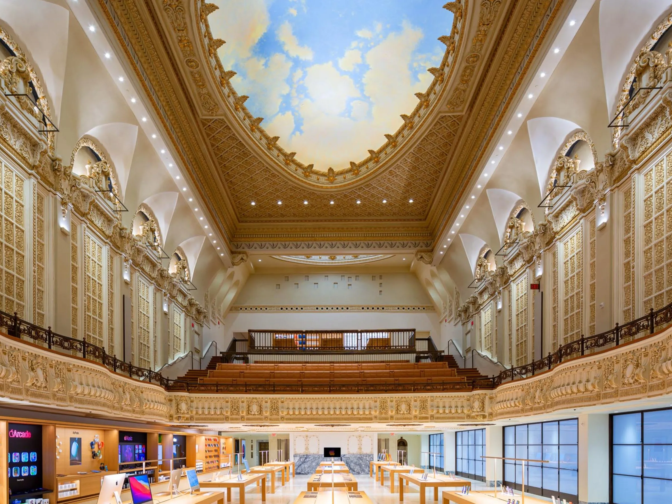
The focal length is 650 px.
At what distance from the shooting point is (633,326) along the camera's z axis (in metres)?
12.2

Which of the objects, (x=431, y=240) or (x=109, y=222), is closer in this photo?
(x=109, y=222)

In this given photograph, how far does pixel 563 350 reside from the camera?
1494 cm

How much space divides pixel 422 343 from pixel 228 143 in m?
16.1

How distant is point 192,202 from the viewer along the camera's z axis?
76.2ft

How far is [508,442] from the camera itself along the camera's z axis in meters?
23.2

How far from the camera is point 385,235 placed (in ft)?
101

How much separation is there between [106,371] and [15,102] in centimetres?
577

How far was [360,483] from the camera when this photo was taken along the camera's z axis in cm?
2732

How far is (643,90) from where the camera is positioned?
42.0ft

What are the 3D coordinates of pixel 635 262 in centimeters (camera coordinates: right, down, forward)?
(609, 22, 1333)

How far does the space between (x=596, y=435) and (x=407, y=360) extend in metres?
14.8

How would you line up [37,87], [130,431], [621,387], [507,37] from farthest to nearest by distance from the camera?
[130,431] → [507,37] → [37,87] → [621,387]

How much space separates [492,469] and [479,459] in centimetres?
301

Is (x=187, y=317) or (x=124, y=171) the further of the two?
(x=187, y=317)

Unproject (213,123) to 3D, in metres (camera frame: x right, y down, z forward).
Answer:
(-4.10, -4.29, 21.86)

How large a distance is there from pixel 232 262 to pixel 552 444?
1749 centimetres

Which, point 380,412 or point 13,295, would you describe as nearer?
point 13,295

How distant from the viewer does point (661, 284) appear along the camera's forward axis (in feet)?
40.3

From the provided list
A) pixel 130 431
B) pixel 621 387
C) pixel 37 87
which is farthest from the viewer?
pixel 130 431

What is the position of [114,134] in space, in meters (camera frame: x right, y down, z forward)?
(-5.88, -3.13, 17.40)

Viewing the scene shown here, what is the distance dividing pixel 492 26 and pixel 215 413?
13.8m

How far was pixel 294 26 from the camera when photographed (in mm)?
22370
